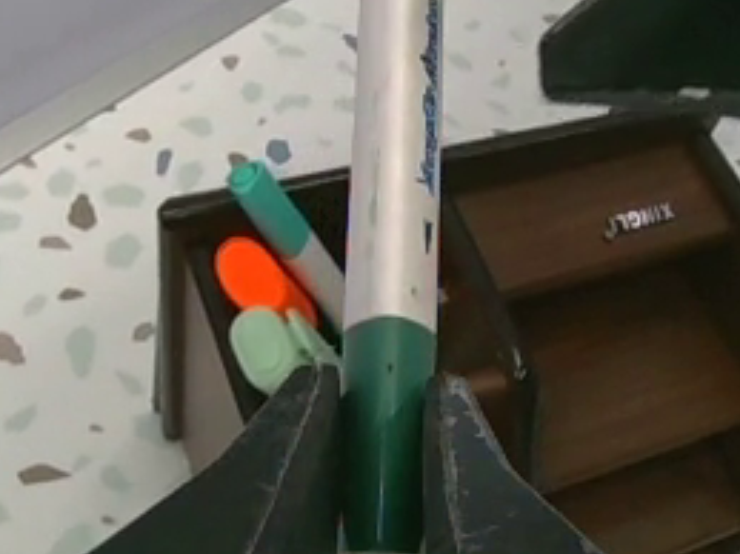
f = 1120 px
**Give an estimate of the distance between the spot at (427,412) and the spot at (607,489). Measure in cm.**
28.0 centimeters

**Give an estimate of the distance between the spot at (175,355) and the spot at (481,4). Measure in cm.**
32.5 centimeters

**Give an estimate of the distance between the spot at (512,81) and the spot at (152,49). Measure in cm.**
18.9 centimeters

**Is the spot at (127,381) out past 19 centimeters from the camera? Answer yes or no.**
yes

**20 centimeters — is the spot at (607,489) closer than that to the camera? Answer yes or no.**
no

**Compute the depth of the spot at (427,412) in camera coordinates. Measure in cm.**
13.5 centimeters

